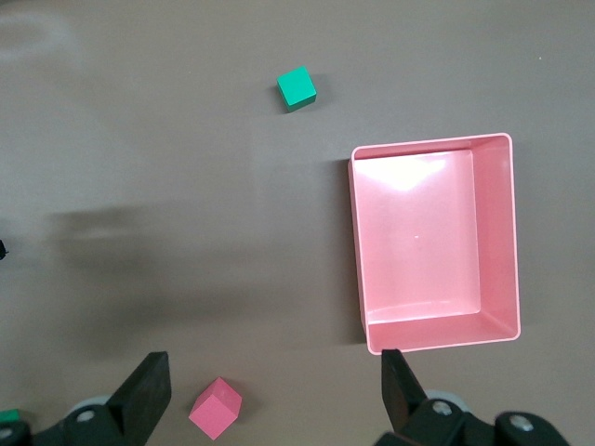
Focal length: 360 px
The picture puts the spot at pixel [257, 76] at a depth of 607 mm.
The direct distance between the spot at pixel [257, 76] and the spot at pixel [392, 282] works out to 431 mm.
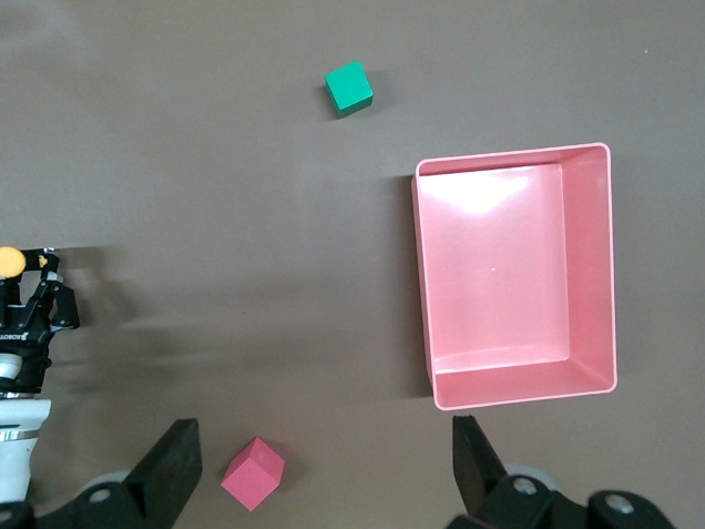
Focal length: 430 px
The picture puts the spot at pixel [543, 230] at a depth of 630 mm.
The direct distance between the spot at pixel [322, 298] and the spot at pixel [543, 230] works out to 343 mm.
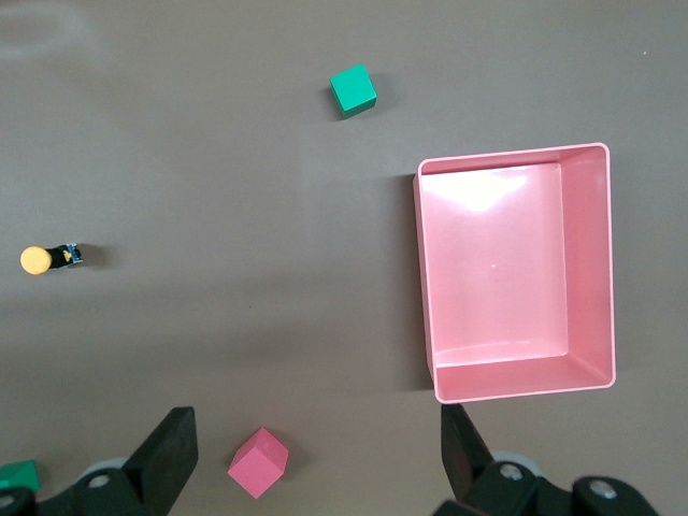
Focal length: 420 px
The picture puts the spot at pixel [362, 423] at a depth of 662 mm.
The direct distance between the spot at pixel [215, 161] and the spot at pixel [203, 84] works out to 111 mm.
